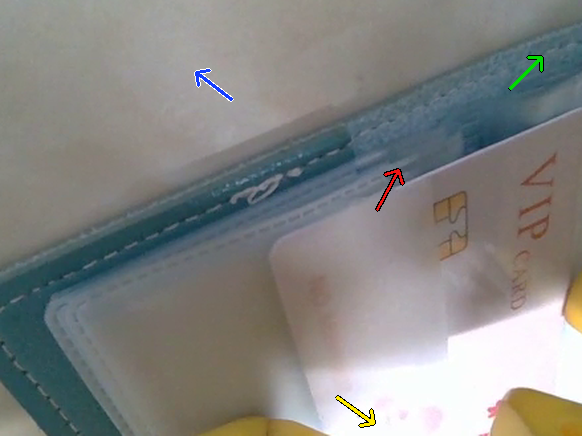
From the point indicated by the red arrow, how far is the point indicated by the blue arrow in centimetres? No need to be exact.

About 3 cm apart.

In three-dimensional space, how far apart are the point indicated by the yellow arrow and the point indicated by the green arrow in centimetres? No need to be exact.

Around 7 cm, point to point.

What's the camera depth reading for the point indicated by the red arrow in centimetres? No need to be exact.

Around 8 cm.

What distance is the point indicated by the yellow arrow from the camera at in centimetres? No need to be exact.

About 10 cm from the camera.

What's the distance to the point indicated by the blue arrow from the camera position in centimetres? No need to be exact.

The point indicated by the blue arrow sits about 7 cm away.

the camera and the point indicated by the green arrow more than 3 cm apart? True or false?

True

